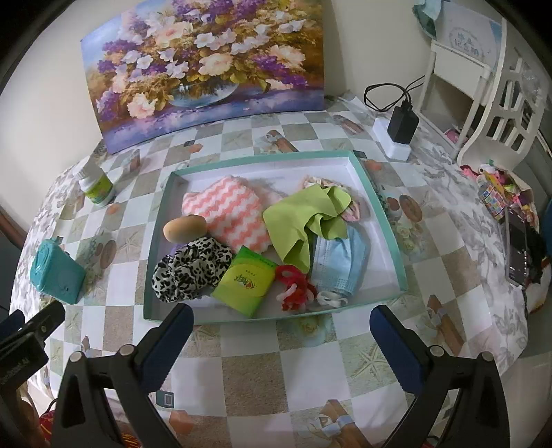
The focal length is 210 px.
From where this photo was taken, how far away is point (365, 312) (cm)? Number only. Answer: 21.6
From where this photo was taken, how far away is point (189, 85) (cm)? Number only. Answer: 35.0
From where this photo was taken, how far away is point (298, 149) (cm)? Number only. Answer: 35.2
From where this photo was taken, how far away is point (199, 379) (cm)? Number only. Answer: 18.0
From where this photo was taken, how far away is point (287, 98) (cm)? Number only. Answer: 41.2
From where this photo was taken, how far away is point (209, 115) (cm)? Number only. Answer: 41.8
